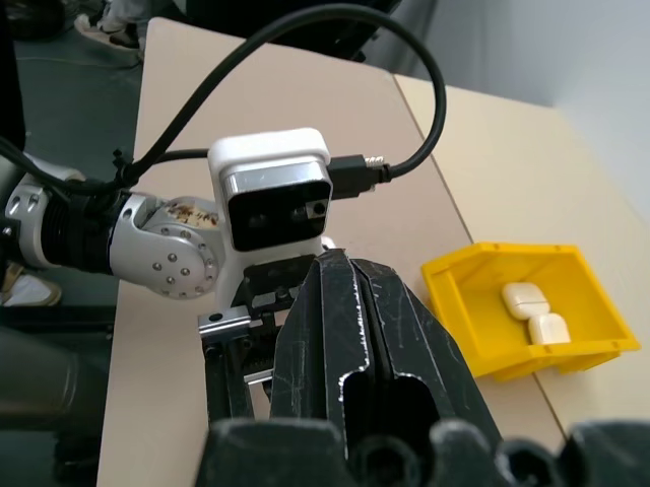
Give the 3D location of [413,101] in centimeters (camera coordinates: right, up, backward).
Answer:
(15.4, 22.6, -64.6)

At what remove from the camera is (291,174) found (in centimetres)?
14.8

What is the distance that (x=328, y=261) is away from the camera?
0.278 feet

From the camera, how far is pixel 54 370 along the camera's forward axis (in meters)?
0.406

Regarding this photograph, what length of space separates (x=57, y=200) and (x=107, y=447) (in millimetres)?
160

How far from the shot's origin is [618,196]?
67.2cm

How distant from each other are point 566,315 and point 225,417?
0.408 meters

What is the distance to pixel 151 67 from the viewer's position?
0.484 meters

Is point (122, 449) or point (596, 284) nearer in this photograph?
point (122, 449)

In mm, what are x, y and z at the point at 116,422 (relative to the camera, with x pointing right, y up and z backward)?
(-134, -121, -264)

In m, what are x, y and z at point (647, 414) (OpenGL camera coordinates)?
(0.334, -0.176, -0.402)

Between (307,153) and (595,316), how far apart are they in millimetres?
389

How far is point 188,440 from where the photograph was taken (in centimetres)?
27.2

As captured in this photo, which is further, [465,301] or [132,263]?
[465,301]

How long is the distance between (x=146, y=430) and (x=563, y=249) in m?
0.414

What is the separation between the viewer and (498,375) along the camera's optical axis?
36.3 centimetres

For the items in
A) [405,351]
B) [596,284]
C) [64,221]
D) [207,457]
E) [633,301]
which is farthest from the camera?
[633,301]

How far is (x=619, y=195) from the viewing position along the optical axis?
676 millimetres

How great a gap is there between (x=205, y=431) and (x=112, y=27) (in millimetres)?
1535

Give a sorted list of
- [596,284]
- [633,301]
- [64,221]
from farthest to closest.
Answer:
[633,301]
[596,284]
[64,221]

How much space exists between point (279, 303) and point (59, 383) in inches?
14.44

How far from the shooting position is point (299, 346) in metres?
0.065
